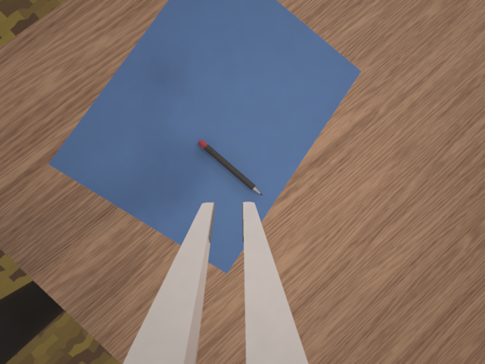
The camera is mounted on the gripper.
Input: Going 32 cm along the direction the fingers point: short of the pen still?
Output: Nope.
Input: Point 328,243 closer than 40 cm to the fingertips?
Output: Yep.
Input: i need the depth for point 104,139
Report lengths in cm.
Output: 30.7 cm.
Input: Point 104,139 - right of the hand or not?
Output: Nope.
